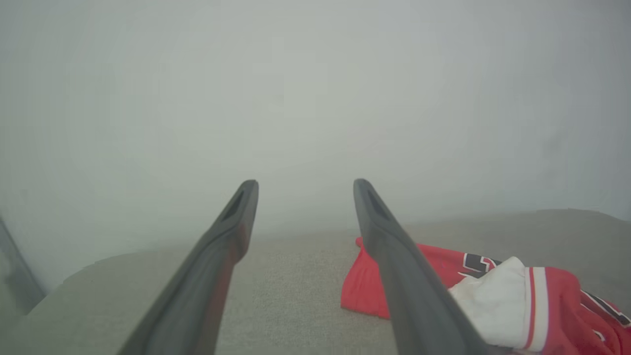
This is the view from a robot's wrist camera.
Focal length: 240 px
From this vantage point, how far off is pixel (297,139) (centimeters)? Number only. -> 56.3
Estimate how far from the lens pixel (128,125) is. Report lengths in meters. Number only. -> 0.524
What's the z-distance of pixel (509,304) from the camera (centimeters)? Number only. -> 23.4
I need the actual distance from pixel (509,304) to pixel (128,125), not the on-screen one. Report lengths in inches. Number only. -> 28.1
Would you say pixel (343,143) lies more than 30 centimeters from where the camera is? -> yes
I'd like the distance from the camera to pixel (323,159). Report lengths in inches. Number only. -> 22.9
